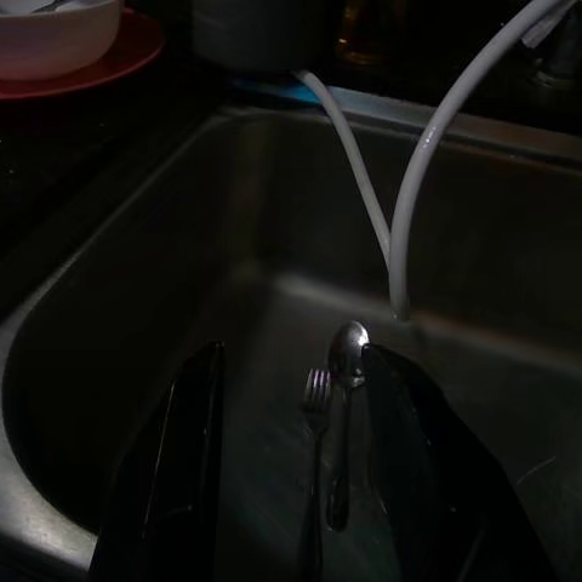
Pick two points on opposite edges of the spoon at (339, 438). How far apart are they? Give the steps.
Real size ≈ 19.2 cm
Edges: (331, 527), (350, 322)
Apparent size = √((350 − 331)² + (527 − 322)²) = 206 px
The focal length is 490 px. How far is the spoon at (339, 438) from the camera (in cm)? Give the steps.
Distance from the camera = focal length × real size ÷ apparent size = 490 × 19.2 ÷ 206 = 45.7 cm
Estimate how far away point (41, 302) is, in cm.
24.3
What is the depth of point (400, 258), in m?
0.302
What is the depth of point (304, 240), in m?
0.480
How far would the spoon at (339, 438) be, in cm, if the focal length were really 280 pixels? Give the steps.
Distance from the camera = focal length × real size ÷ apparent size = 280 × 19.2 ÷ 206 = 26.1 cm
